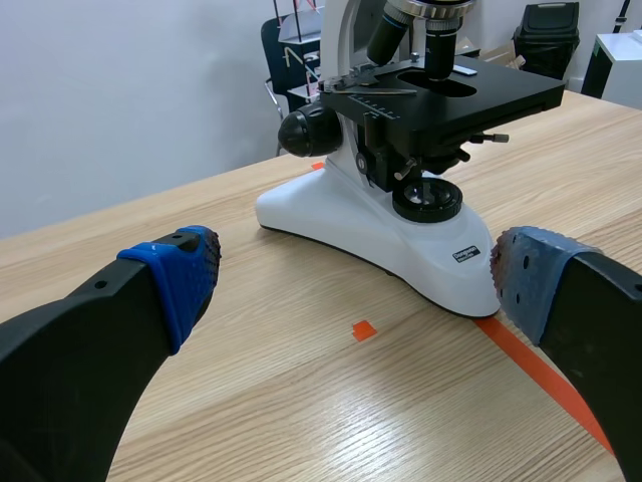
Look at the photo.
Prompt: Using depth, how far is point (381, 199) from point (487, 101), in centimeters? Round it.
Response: 14

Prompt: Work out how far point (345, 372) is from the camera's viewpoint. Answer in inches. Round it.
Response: 13

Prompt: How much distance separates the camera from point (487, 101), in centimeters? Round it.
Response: 27

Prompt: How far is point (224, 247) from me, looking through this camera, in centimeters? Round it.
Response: 48

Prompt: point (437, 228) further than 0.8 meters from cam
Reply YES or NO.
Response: NO

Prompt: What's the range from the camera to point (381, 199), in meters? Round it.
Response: 0.39

